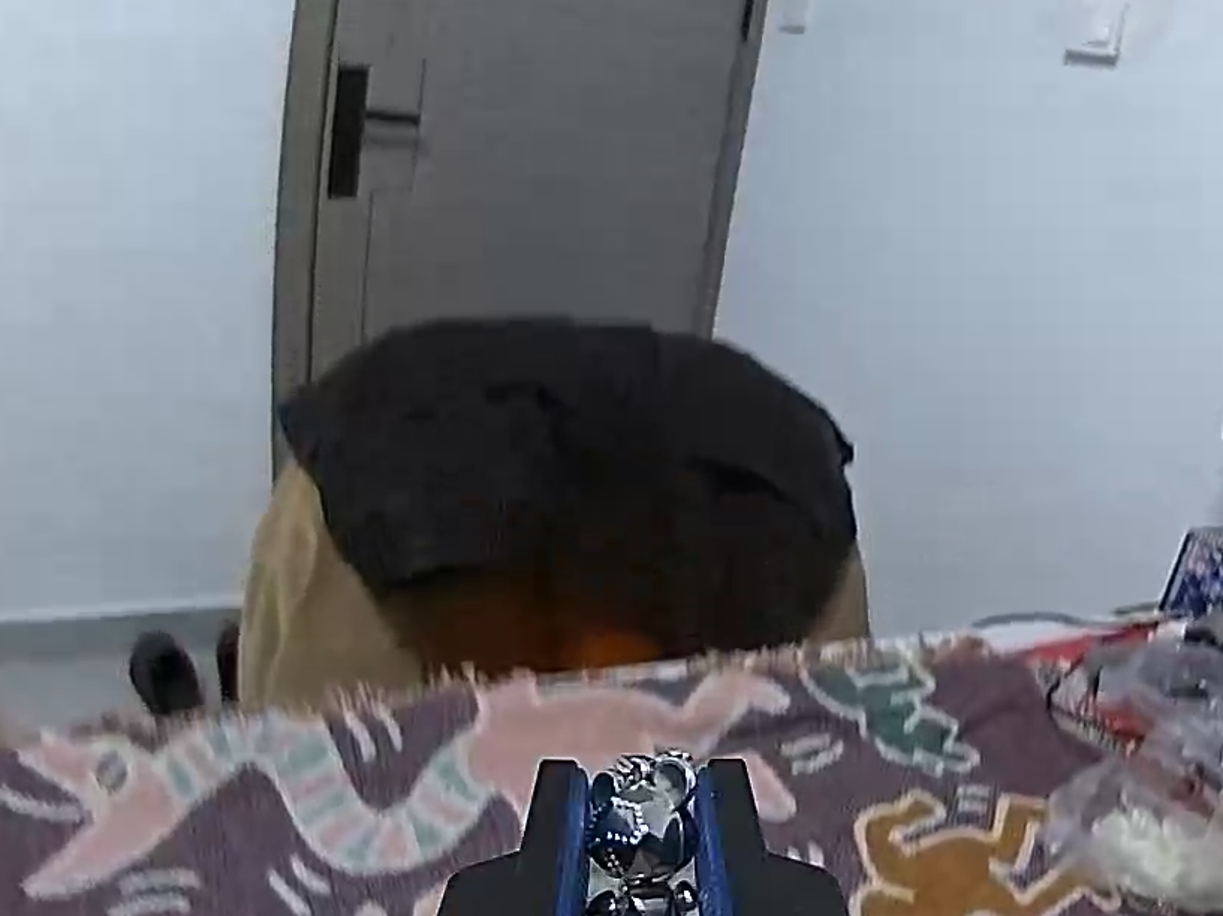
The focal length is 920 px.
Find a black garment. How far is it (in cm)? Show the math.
Location: (639, 470)
Edge pixels: (280, 416), (854, 529)
Span in the image = √((854 − 280)² + (529 − 416)²) = 585 px
Actual span ≈ 48.7 cm
Distance = focal length × actual span ÷ span in the image = 920 × 48.7 ÷ 585 = 76.6 cm
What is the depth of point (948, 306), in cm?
126.8
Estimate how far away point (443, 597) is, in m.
0.67
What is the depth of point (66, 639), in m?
1.59
